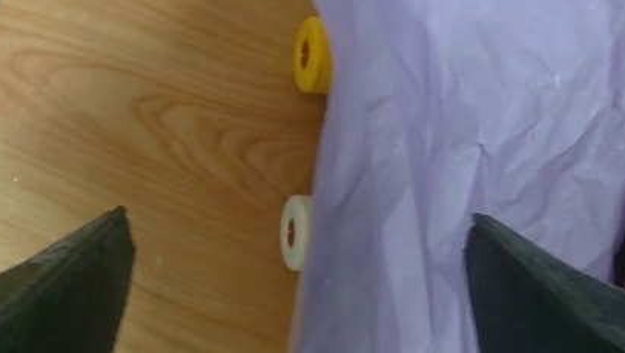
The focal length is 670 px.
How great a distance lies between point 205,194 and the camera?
239 millimetres

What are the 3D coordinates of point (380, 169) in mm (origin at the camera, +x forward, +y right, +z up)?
(195, 20, 2)

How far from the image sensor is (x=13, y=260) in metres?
0.220

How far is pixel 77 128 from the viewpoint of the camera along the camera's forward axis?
22.3 cm

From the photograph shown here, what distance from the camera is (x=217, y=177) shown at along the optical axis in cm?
24.0

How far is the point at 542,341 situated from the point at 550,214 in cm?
13.4

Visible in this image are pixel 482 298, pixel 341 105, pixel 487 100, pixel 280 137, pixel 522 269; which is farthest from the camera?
pixel 280 137

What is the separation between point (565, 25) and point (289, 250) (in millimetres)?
123

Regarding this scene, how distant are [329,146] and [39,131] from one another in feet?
0.331

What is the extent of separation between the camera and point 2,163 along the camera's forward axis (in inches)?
8.53

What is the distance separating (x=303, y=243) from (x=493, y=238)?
121mm

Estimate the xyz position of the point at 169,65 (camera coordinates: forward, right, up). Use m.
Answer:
(0.231, -0.050, 0.039)

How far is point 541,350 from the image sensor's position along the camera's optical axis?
102mm

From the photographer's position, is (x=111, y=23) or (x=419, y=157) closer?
(x=419, y=157)

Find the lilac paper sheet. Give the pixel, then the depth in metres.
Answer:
(501, 83), 0.210 metres

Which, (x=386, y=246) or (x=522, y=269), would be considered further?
(x=386, y=246)

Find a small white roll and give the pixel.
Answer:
(295, 232)

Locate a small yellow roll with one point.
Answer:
[312, 54]

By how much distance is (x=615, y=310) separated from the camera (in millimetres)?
94

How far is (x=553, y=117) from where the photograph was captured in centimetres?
21.8
